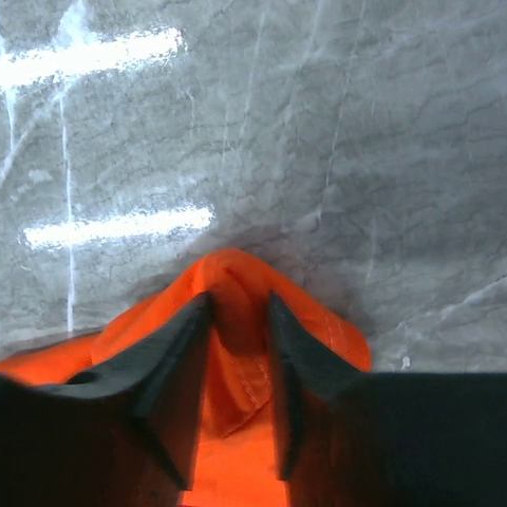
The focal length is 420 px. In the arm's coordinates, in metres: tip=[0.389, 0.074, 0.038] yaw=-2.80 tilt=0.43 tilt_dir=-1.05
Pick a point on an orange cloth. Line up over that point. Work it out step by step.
Orange cloth: pixel (236, 475)
Going straight down, the gripper lands at: (237, 302)
Error right in the picture ~ -0.003 m
Error up in the picture ~ -0.101 m
Picture right, in the arm's axes = (cos(yaw), sin(yaw)) = (cos(-2.80), sin(-2.80)) = (-0.942, -0.335)
Picture up, in the arm's axes = (-sin(yaw), cos(yaw)) = (0.335, -0.942)
Move = error right * picture right + error up * picture up = -0.003 * (-0.942, -0.335) + (-0.101) * (0.335, -0.942) = (-0.031, 0.096) m
Target = tip + move = (0.389, 0.074) + (-0.031, 0.096) = (0.358, 0.170) m
Distance to move = sqrt((-0.031)**2 + 0.096**2) = 0.101 m
Lined up before moving (within 0.02 m)? 0.101 >= 0.02, so no
